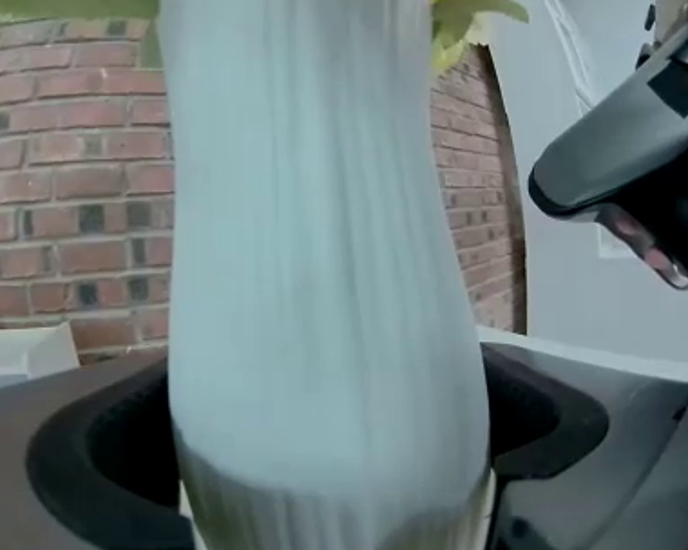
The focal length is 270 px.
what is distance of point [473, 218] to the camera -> around 81.0cm
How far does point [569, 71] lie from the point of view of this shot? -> around 57.0cm
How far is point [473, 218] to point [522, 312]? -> around 52.2cm
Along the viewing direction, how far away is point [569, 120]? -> around 63.2cm
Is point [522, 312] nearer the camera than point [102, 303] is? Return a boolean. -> false
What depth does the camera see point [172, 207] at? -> around 40.2cm
